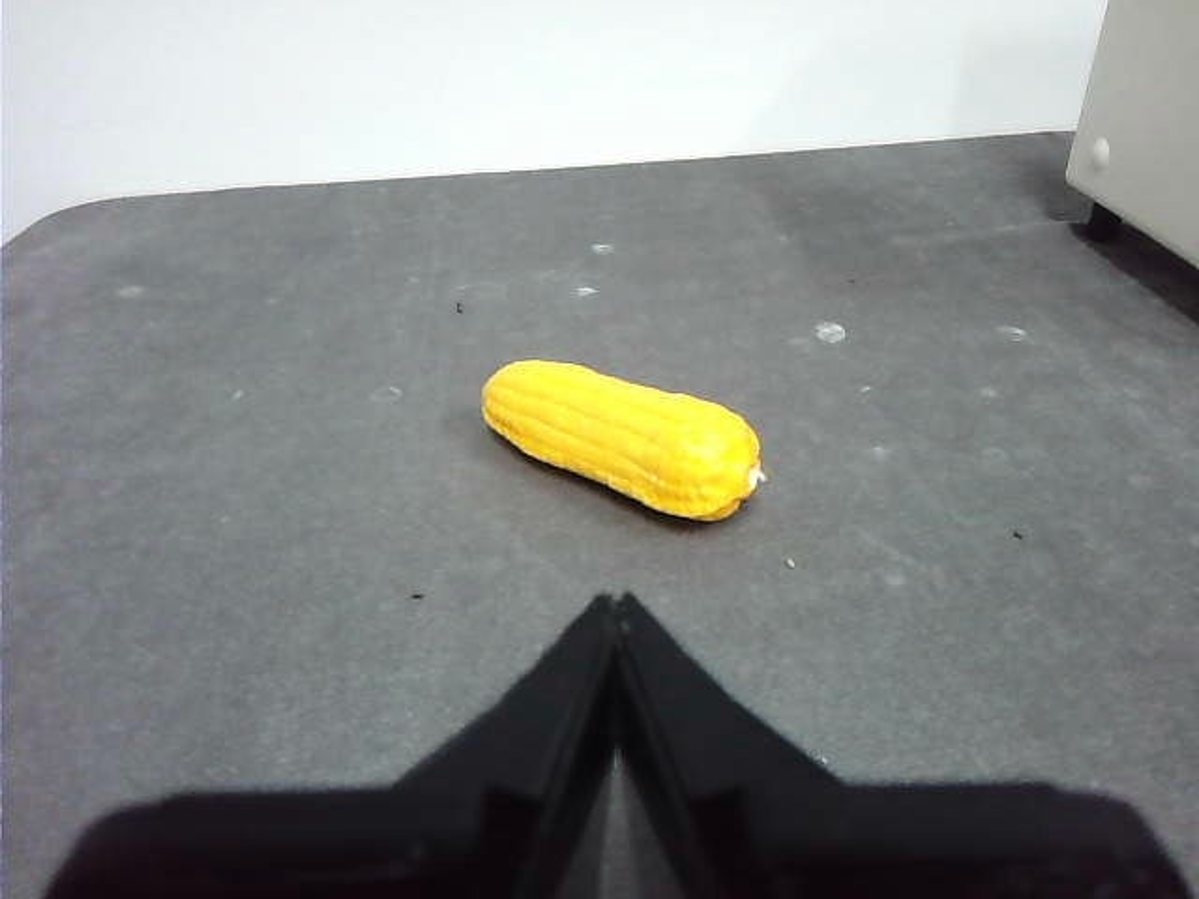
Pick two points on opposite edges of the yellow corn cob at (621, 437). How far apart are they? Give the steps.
Physical span ≈ 4.2 cm
Edges: (606, 484), (640, 385)
Apparent span = sqrt((640 - 606)^2 + (484 - 385)^2) = 105 px
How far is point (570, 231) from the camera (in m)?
0.596
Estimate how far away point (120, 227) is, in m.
0.646
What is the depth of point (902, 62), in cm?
70.6
